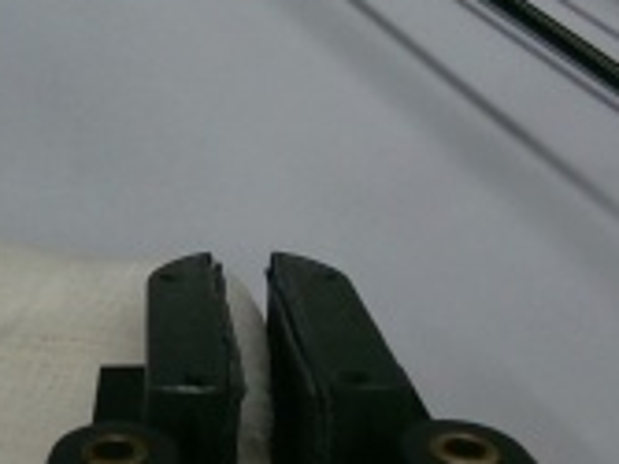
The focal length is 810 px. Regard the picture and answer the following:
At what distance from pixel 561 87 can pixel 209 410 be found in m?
0.143

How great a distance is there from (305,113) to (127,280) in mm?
95

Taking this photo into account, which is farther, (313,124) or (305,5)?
(305,5)

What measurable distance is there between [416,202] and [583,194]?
3.3cm

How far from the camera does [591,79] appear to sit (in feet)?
0.633

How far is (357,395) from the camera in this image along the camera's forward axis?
0.247 feet

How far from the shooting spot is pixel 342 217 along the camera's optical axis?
0.545 feet

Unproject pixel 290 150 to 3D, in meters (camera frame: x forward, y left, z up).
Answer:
(0.176, 0.005, 0.017)

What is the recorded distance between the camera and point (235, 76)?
0.620ft

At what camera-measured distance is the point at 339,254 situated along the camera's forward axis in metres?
0.161

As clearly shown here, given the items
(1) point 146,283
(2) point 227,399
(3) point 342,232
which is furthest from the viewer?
(3) point 342,232

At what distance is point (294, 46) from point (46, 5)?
65mm

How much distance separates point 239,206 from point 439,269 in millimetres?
41

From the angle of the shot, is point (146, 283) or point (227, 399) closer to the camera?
point (227, 399)

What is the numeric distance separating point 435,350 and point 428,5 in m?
0.095

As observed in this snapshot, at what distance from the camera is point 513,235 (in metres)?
0.166

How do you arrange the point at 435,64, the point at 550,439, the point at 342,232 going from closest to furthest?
the point at 550,439
the point at 342,232
the point at 435,64

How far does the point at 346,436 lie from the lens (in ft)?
0.247

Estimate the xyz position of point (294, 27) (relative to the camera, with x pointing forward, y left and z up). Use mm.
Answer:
(200, 4, 49)

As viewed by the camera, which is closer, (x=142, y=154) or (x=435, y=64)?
(x=142, y=154)

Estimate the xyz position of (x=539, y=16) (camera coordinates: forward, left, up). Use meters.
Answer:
(0.203, -0.053, 0.050)

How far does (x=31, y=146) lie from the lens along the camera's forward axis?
17.3 cm

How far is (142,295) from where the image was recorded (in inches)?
3.73
